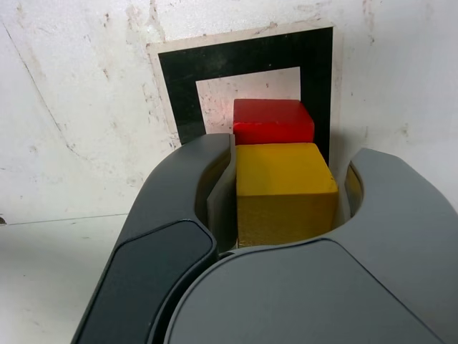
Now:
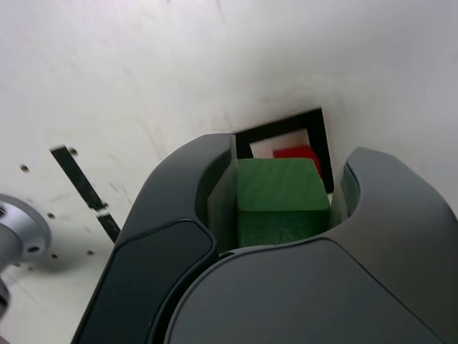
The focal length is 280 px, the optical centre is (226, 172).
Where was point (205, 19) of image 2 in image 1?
out of view
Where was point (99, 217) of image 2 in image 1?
out of view
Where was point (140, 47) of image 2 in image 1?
out of view
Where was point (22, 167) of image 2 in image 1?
out of view
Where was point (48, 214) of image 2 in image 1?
out of view
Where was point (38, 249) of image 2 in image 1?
out of view
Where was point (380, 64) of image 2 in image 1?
out of view
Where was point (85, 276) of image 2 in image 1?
out of view
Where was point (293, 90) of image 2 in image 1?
out of view
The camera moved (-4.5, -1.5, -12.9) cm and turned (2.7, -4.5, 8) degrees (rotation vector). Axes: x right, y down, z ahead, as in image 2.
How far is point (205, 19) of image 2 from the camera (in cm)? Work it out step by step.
In image 1: out of view, so can't triangulate
Depth by eye: about 24.0 cm
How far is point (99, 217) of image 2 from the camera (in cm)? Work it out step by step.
In image 1: out of view, so can't triangulate
Depth by eye: about 35.2 cm
